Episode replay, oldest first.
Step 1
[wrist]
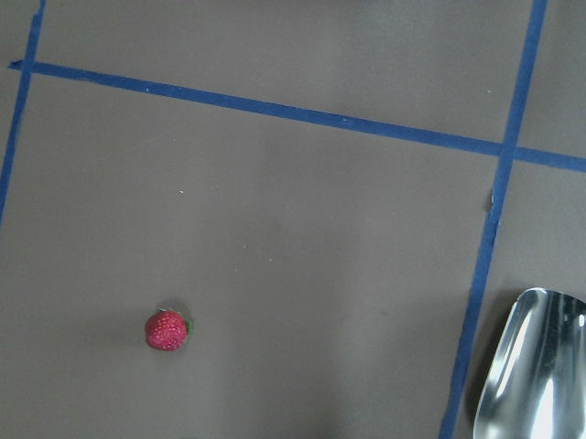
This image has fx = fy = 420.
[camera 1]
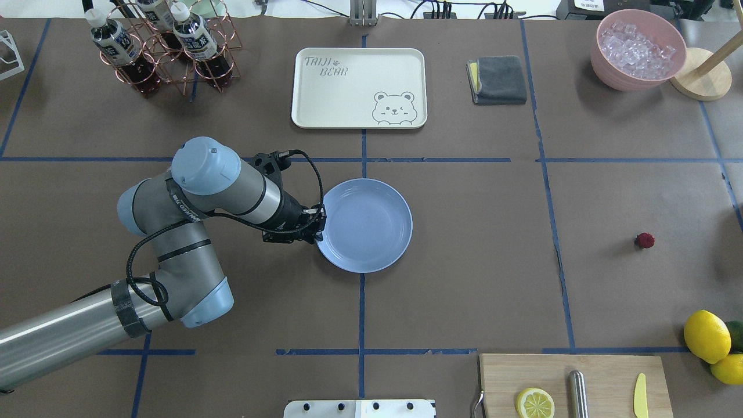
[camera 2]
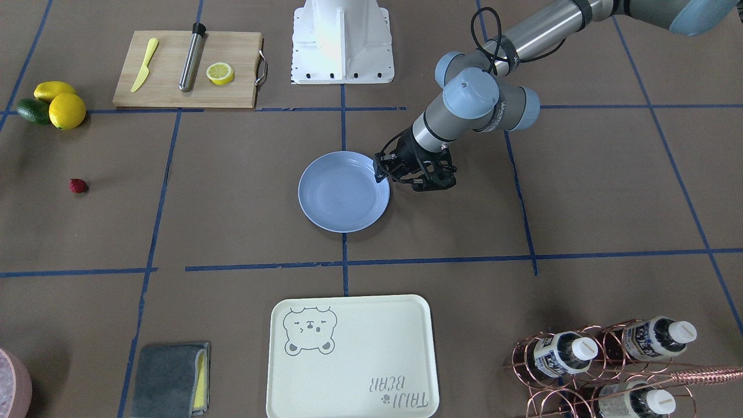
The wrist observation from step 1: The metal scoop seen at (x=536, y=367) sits 293 millimeters from the camera.
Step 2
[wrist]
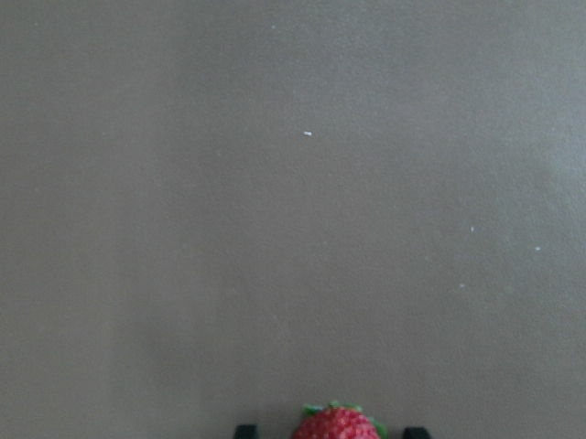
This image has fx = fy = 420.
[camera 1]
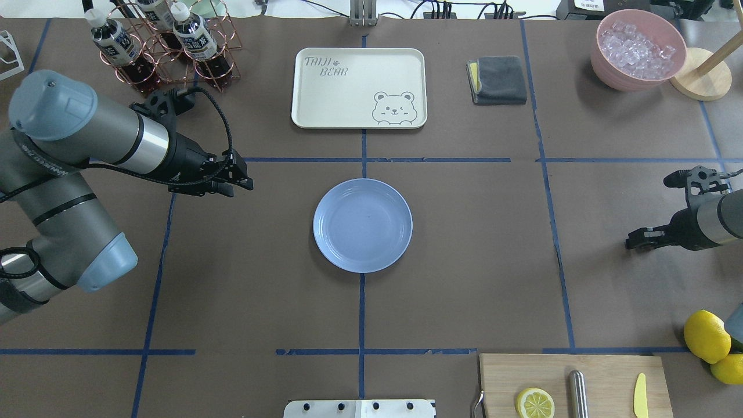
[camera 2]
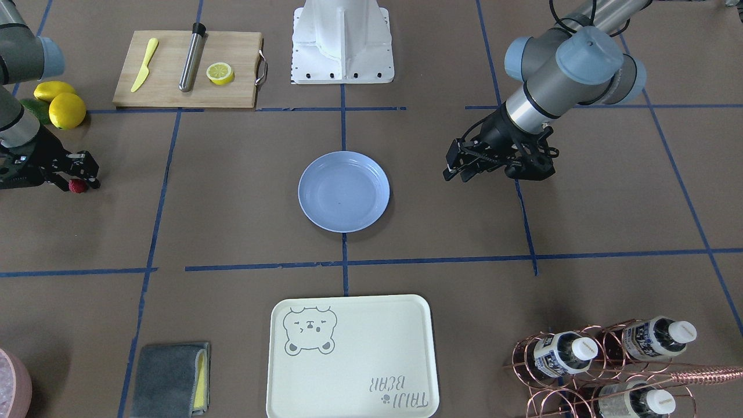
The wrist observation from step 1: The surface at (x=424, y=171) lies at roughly 317 millimeters from the camera.
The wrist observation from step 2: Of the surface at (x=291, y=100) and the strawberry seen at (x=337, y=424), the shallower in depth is the strawberry seen at (x=337, y=424).
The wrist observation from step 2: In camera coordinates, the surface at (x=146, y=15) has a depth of 162 millimeters.
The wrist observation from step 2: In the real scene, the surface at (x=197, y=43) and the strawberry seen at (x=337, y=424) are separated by 143 millimeters, point to point.
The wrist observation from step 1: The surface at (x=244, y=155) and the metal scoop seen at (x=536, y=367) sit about 261 millimeters from each other.
